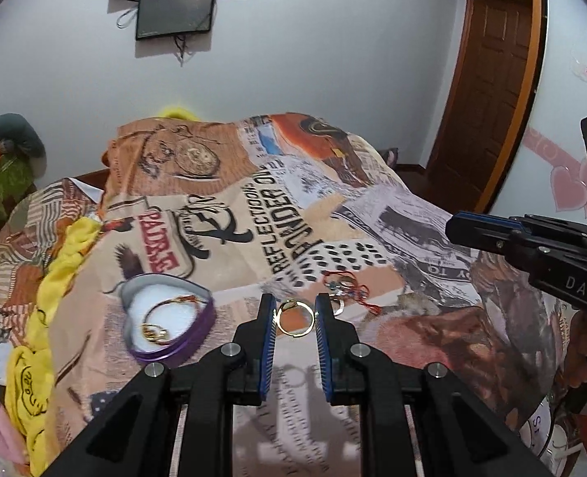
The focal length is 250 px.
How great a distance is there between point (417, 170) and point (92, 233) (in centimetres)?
247.5

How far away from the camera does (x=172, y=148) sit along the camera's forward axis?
0.549m

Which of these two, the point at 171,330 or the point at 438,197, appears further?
the point at 438,197

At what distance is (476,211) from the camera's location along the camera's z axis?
110.2cm

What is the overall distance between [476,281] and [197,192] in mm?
552

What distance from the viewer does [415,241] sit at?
359 mm

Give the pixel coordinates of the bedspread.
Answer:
[222,204]

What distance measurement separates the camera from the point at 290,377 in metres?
0.170

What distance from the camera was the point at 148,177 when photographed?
0.487m

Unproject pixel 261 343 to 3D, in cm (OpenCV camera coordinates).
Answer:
(-1.1, 3.7, 8.3)

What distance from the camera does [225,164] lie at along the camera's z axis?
2.080 feet

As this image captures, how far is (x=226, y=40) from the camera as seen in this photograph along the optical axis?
1.018 metres

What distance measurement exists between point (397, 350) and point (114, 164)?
65.7 centimetres

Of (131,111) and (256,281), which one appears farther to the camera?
(131,111)

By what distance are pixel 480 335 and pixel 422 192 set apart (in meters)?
2.048

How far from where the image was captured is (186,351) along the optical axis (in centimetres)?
20.1

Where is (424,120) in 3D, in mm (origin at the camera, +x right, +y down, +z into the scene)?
(1149, -1040, 1839)

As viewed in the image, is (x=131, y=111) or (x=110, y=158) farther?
(x=131, y=111)

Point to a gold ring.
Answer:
(295, 318)
